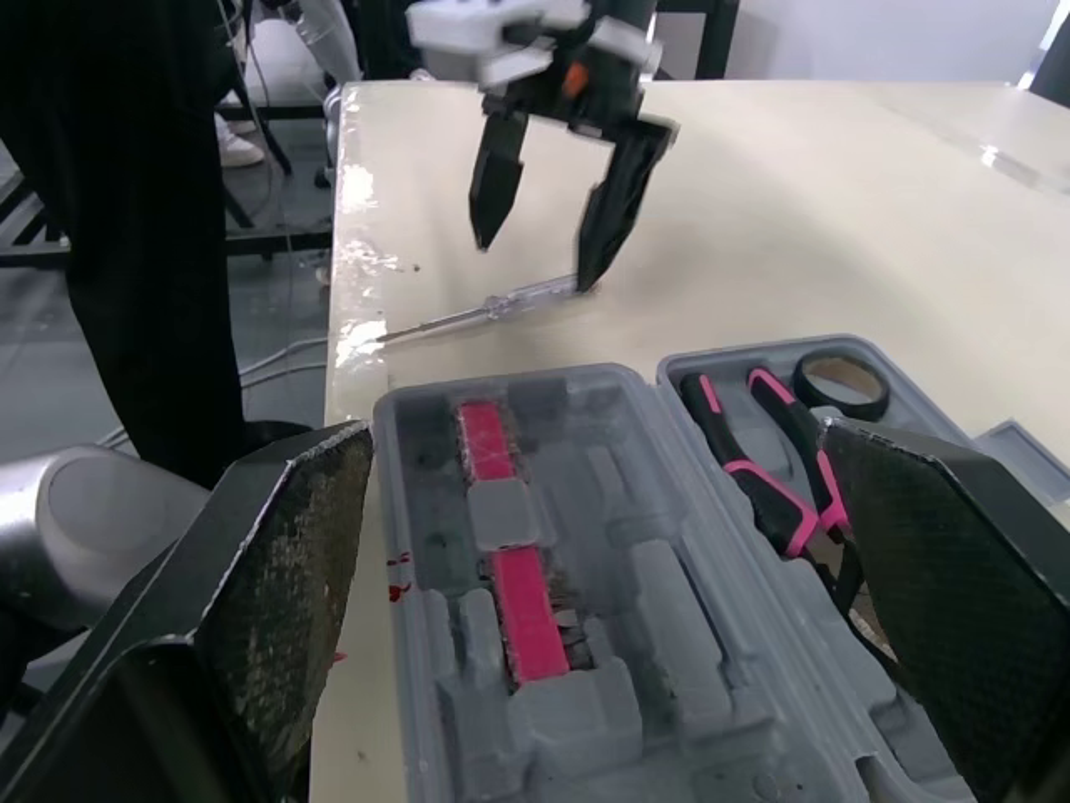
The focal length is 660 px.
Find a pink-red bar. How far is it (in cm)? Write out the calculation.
Pixel: (532, 636)
Edge pixels: (511, 549), (543, 678)
Size in the image = sqrt((543 - 511)^2 + (678 - 549)^2) = 133 px
True size: about 4.5 cm
Depth = focal length * true size / size in the image = 660 * 4.5 / 133 = 22.3 cm
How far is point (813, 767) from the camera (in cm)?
18.1
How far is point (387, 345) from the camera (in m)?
0.342
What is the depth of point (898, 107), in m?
0.675
